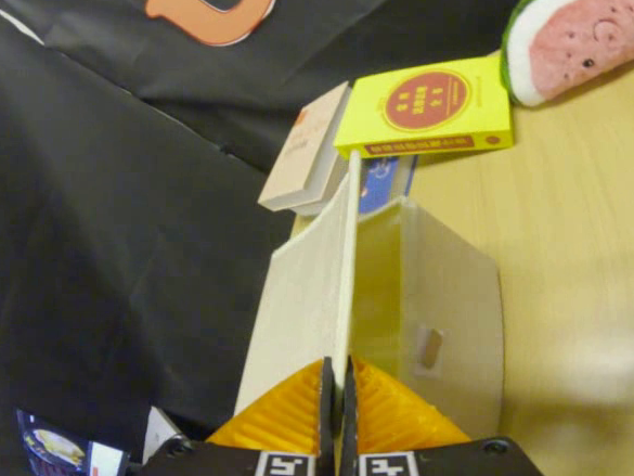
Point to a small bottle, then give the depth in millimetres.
I don't see the small bottle anywhere in the frame.
What's the range from the camera to pixel (260, 90)? No need to be exact.
Close to 807 mm.
Locate the yellow book and estimate the distance from the camera (millimetres).
(429, 107), 450 mm
Which one is less deep in the scene, pixel (146, 81) or pixel (314, 20)?
Pixel (314, 20), I think.
Estimate how far from the lens the watermelon-slice plush is. No need to be exact.
239 mm, roughly.
Find the distance between the pale book seen at (307, 150) and the camera. No need to be exact.
Roughly 596 mm.
